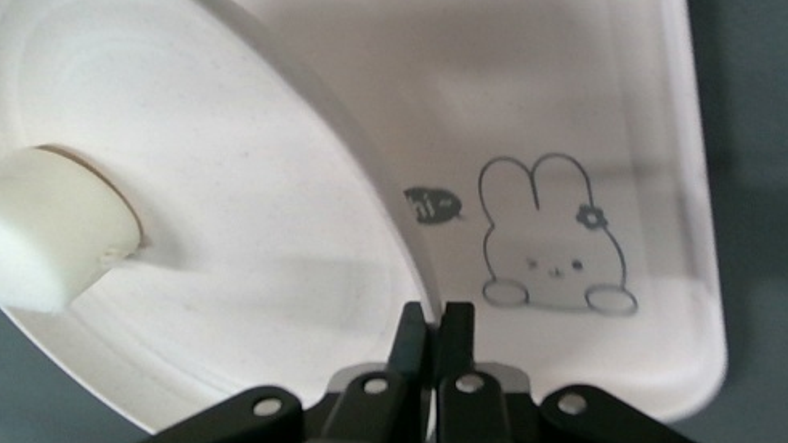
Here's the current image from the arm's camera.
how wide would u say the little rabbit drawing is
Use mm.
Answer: about 48 mm
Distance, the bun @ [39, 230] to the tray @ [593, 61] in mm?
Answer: about 167 mm
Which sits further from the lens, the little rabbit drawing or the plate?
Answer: the little rabbit drawing
